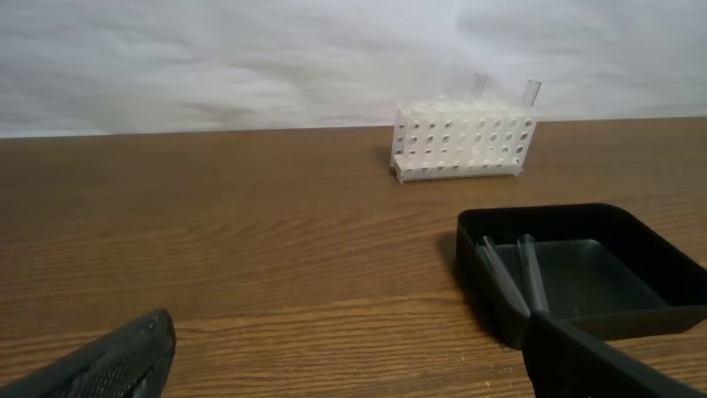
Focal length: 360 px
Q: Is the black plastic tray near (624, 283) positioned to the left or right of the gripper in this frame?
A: Going by the photo, right.
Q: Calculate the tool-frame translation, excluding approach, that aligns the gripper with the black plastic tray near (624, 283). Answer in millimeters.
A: Shift 257 millimetres right and 144 millimetres down.
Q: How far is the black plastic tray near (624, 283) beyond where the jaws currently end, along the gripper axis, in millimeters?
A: 201 millimetres or so.
